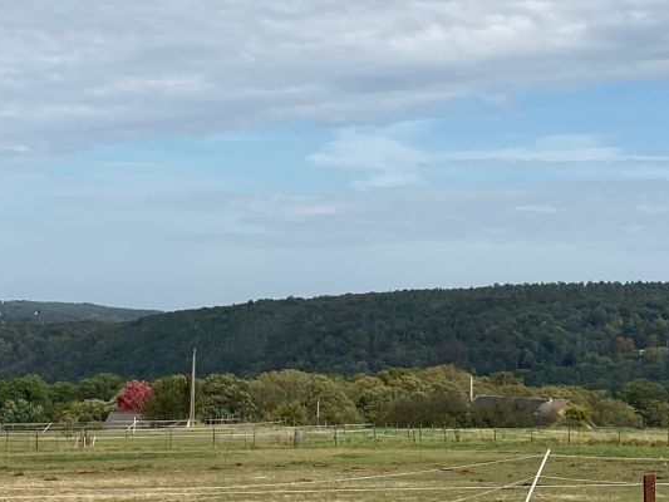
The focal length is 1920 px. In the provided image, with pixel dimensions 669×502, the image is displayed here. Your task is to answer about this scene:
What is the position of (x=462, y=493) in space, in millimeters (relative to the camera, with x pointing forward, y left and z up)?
(28961, -1937, -3670)

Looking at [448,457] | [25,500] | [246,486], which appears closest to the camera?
[25,500]

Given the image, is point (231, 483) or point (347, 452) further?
point (347, 452)

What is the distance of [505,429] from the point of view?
66873mm

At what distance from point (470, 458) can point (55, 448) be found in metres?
13.1

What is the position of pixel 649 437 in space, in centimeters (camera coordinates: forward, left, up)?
(5885, -975, -578)

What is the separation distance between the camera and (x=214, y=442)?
5425 cm

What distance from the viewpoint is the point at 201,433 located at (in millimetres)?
60681

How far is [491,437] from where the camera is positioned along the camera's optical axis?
6016 centimetres

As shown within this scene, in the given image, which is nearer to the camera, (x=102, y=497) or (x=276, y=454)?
(x=102, y=497)

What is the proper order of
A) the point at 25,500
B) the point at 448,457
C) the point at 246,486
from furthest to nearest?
the point at 448,457 > the point at 246,486 > the point at 25,500

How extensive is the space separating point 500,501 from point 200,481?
26.8 ft

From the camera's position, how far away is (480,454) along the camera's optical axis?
46.0 metres

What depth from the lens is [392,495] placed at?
29.2 meters

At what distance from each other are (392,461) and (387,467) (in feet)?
10.3

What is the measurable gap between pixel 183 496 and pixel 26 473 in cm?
860

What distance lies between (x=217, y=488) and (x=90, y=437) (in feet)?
89.3

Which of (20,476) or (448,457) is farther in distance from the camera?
(448,457)

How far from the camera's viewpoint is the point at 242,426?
2804 inches

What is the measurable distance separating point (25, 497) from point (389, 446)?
27007 mm

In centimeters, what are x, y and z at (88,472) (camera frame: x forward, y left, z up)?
(3707, 462, -419)

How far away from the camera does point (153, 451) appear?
49.3 m

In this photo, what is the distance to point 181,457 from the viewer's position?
45.8m
